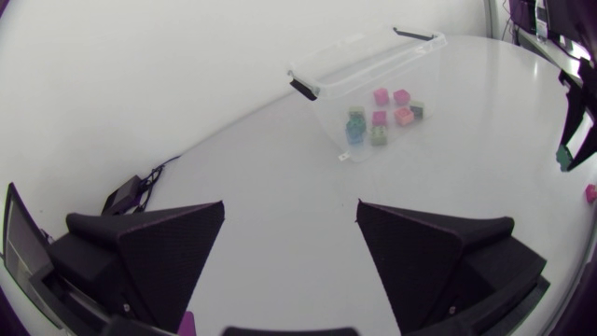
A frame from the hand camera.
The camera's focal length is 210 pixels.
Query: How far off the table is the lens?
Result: 11.7 inches
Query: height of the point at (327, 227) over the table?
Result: 0.0 inches
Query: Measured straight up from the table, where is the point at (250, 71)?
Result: 5.2 inches
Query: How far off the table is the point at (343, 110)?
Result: 5.1 inches
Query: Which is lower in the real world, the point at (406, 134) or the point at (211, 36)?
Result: the point at (406, 134)
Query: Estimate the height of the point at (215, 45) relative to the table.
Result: 10.3 inches
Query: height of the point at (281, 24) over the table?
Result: 9.0 inches
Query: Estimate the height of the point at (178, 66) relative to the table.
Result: 10.6 inches
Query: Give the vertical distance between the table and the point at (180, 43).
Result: 13.0 inches
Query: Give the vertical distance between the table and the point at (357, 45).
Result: 6.0 inches
